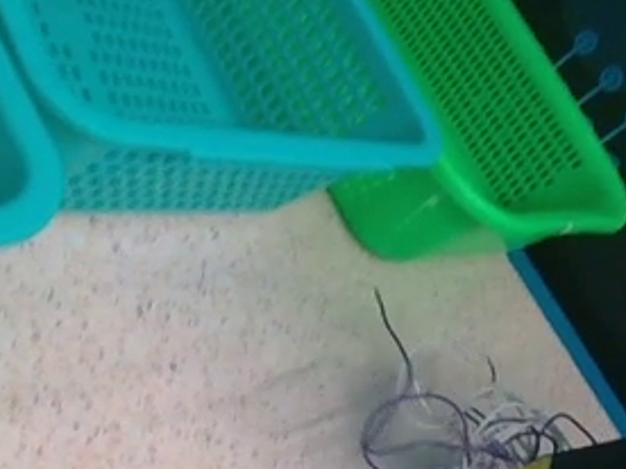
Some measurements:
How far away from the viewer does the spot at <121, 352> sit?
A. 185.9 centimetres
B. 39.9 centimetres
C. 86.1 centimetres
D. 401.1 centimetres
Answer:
B. 39.9 centimetres
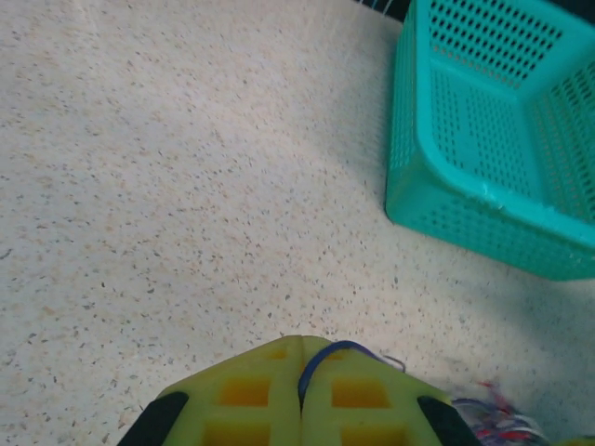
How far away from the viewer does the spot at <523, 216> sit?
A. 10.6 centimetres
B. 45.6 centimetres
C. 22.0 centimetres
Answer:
C. 22.0 centimetres
